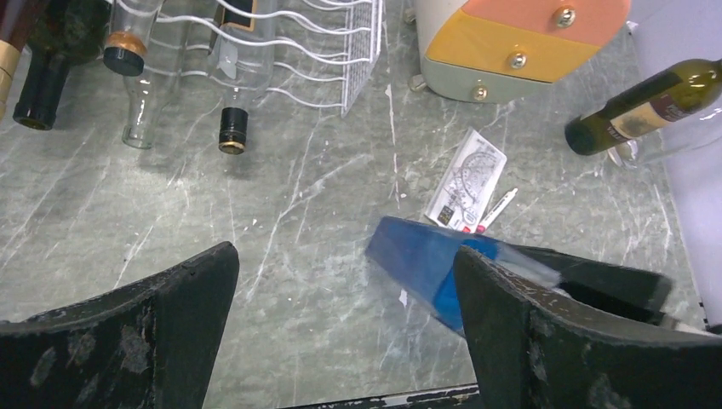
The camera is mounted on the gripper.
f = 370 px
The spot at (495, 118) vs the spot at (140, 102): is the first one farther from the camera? Yep.
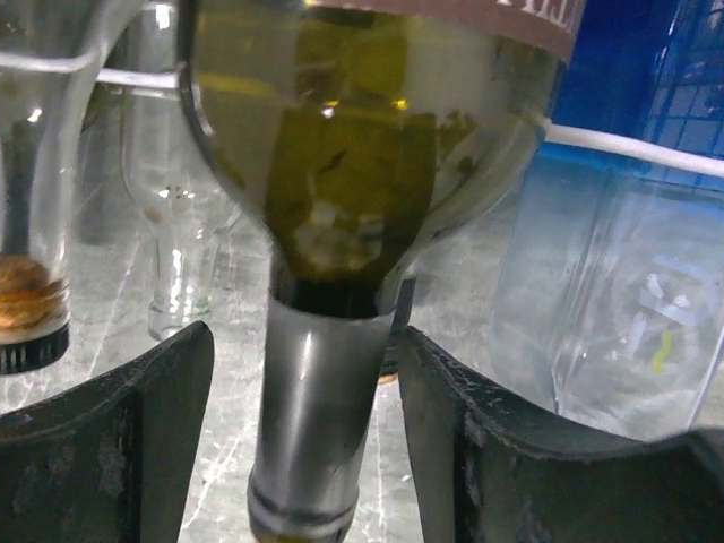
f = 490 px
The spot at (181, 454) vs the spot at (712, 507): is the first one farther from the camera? Yep.
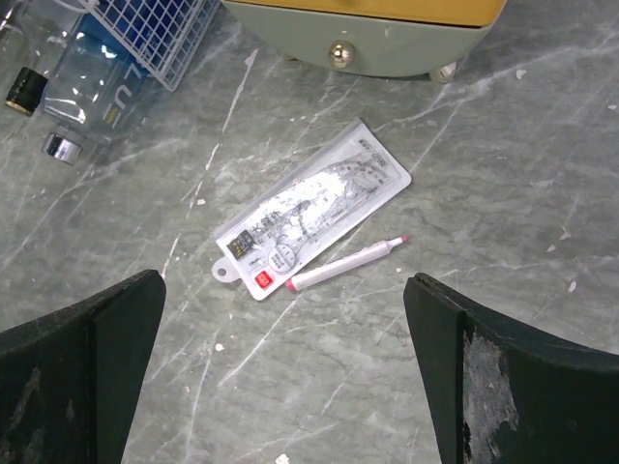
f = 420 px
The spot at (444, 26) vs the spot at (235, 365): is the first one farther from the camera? Nope.
